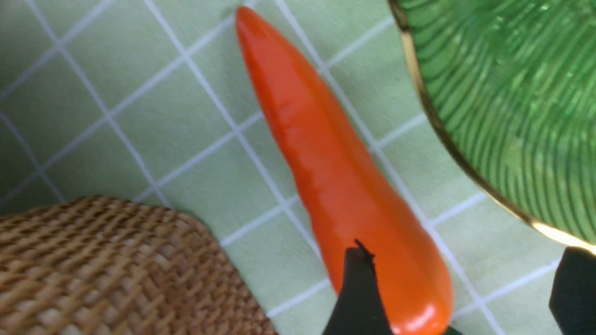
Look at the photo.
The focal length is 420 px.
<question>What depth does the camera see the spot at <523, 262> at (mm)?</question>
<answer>169 mm from the camera.</answer>
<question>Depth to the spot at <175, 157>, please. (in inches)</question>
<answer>7 in.</answer>
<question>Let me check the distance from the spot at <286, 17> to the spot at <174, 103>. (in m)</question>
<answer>It comes to 0.06 m.</answer>
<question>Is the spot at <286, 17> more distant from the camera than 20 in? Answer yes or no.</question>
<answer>no</answer>
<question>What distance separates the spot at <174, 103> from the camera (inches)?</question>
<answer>About 7 in.</answer>
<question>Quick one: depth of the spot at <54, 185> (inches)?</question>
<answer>8 in.</answer>
